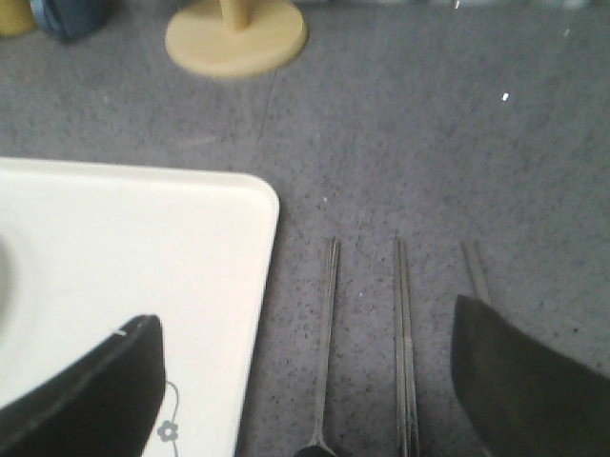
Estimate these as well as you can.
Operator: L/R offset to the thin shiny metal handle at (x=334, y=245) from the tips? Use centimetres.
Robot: right: 2
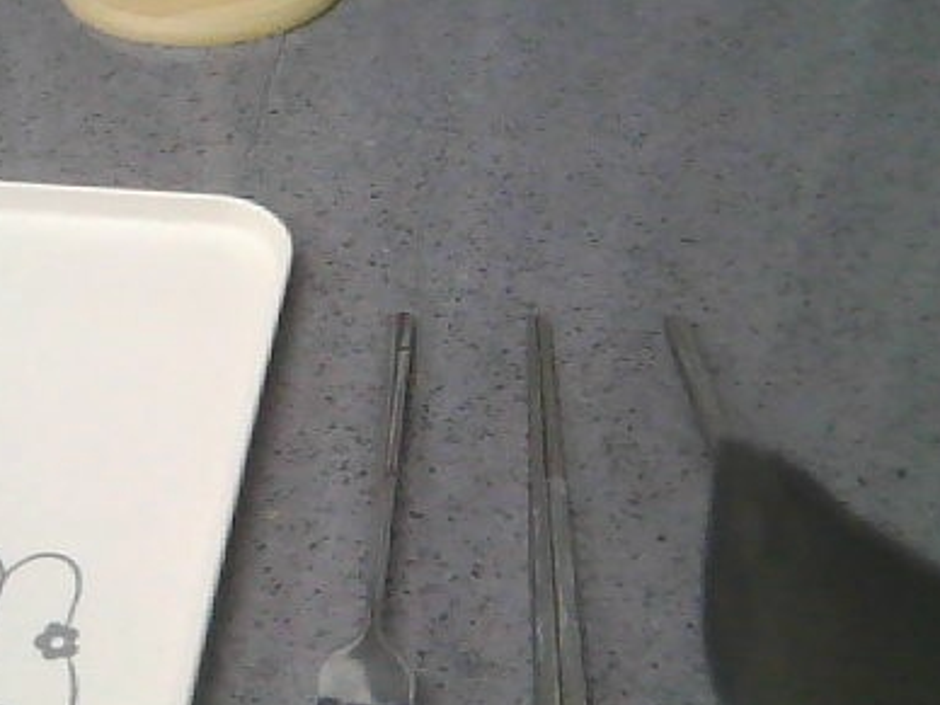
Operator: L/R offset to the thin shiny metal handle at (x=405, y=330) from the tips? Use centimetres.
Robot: right: 2
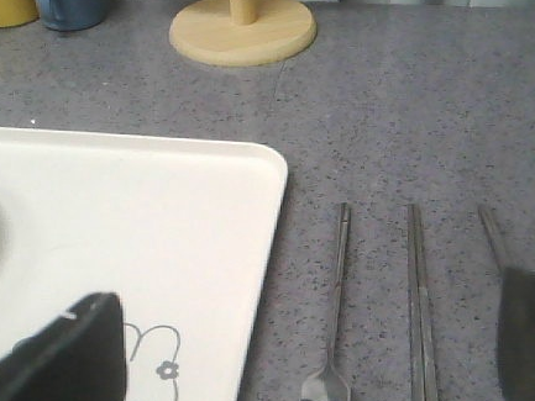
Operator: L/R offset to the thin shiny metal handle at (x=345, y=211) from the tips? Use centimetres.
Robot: right: 2
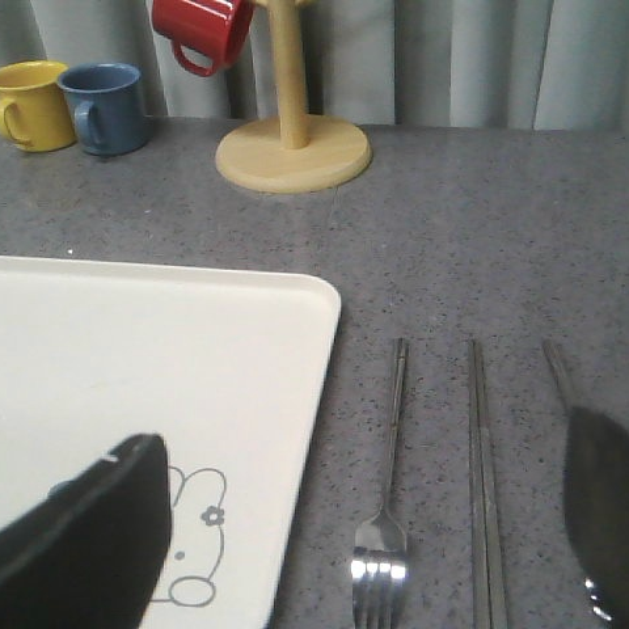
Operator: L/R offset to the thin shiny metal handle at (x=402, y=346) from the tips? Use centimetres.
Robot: right: 2
